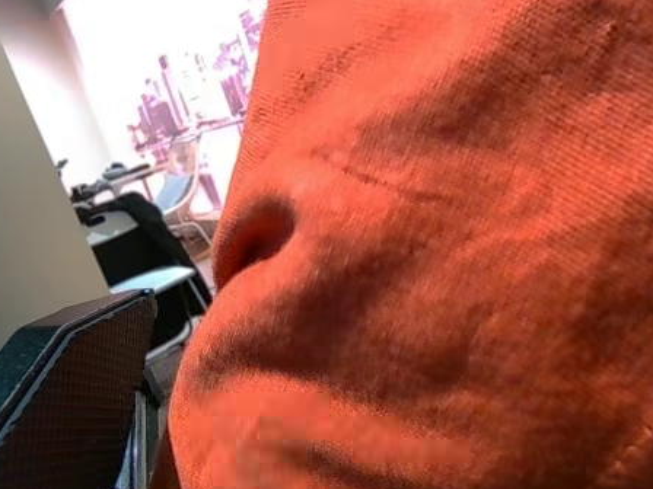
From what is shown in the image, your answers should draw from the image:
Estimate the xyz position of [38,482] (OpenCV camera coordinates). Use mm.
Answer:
(-34, 28, 67)

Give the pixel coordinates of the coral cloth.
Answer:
(497, 283)

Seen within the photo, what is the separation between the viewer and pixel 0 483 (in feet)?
0.196

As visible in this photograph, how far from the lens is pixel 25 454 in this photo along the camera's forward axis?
2.55 inches

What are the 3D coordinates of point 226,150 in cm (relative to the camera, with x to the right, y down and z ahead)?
(-59.4, -55.8, 341.8)

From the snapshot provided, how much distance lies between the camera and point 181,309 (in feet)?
7.082

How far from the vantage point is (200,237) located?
11.585 feet

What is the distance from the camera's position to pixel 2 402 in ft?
0.218

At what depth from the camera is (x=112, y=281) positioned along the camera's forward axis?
1.994m

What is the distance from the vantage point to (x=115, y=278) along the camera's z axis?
6.573ft

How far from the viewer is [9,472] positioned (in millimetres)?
61
